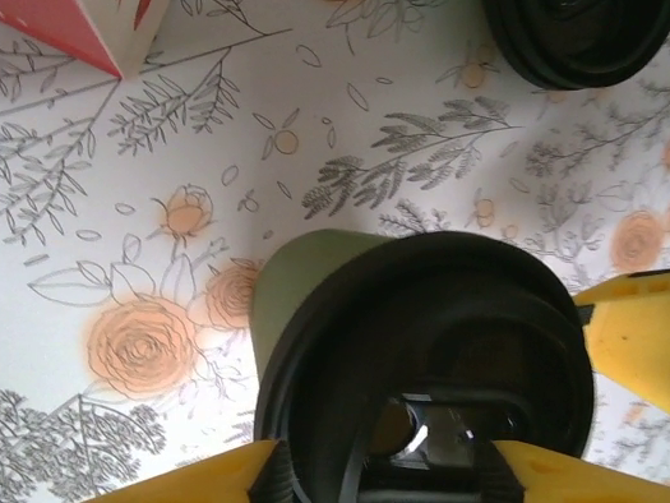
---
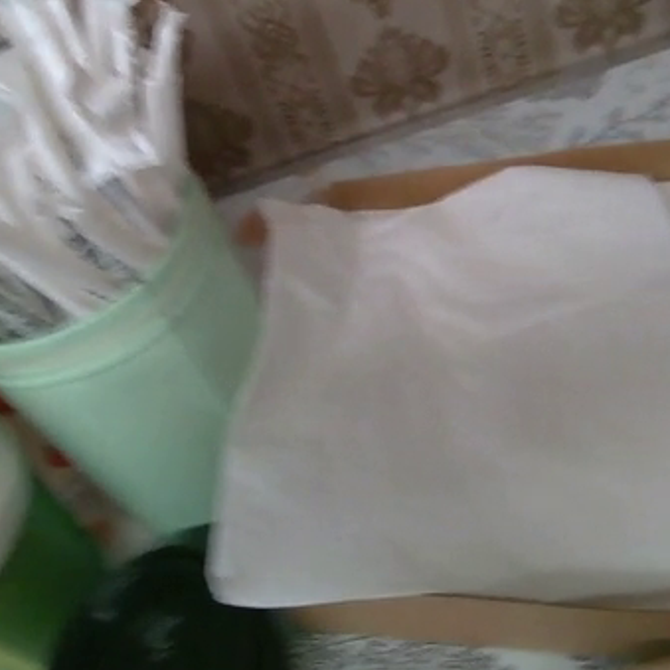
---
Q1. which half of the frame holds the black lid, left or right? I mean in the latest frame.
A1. left

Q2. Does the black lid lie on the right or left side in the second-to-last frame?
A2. right

